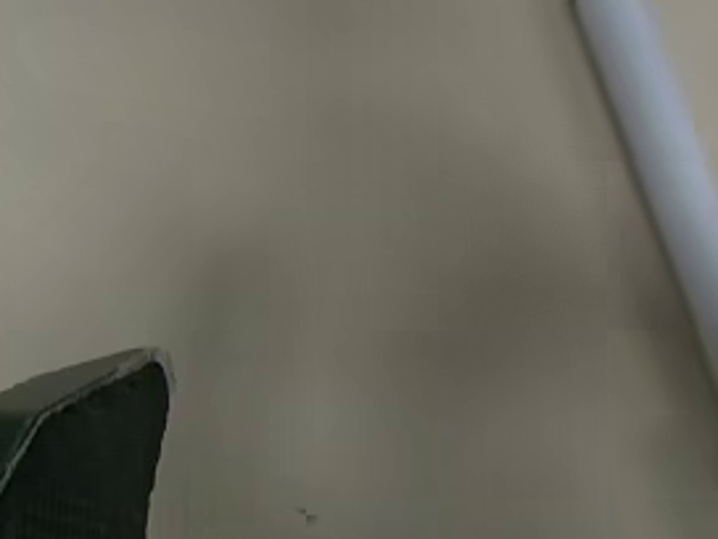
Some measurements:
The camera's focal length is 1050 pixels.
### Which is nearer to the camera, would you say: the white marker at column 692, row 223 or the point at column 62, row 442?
the point at column 62, row 442

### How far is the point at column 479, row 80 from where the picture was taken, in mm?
147 millimetres

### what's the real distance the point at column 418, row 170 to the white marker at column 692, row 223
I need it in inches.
1.5 inches

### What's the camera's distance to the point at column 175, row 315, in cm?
13.3 centimetres

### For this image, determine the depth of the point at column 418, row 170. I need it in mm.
142 millimetres

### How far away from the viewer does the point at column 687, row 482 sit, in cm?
12.5 centimetres

